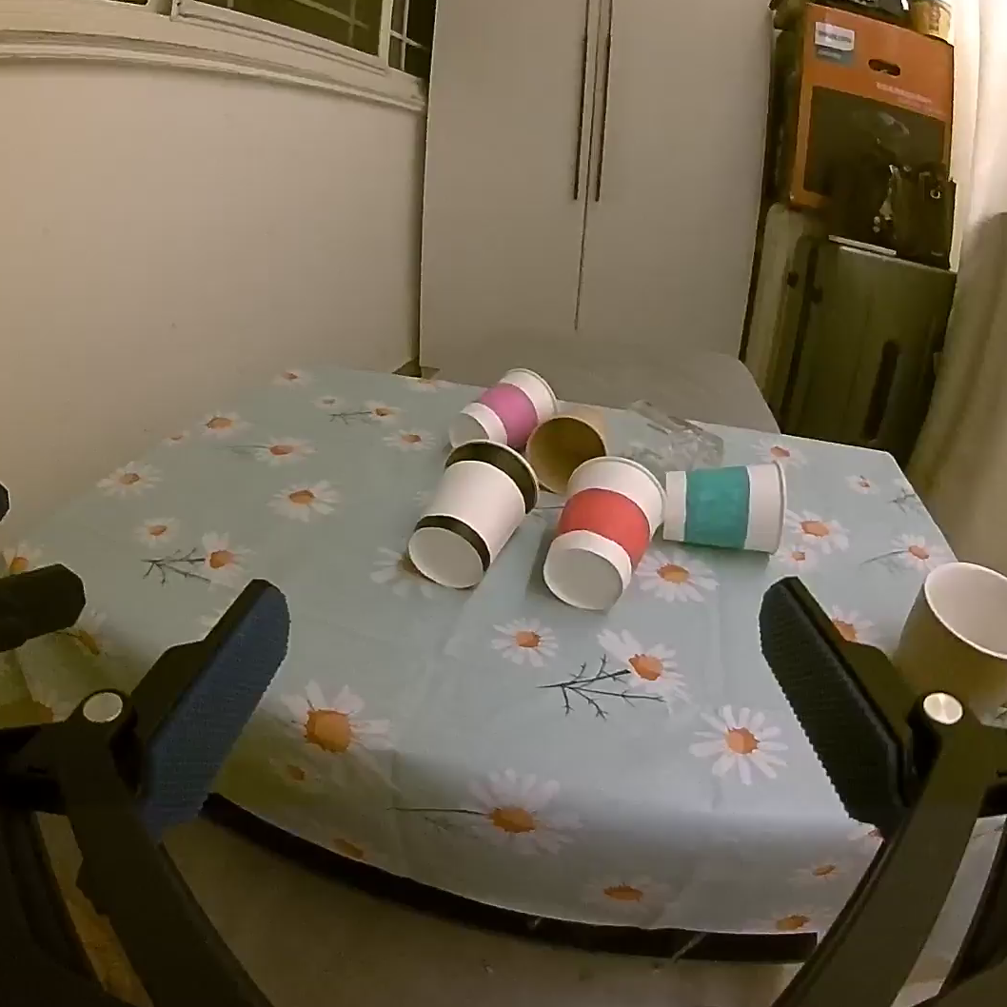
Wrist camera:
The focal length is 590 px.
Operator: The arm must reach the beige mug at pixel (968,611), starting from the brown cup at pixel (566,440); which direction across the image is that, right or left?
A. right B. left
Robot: A.
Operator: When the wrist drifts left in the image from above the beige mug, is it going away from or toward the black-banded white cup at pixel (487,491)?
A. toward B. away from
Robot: A.
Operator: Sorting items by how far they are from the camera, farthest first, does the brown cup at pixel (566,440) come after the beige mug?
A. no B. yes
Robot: A.
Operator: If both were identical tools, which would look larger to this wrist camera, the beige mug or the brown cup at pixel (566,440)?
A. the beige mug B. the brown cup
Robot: A.
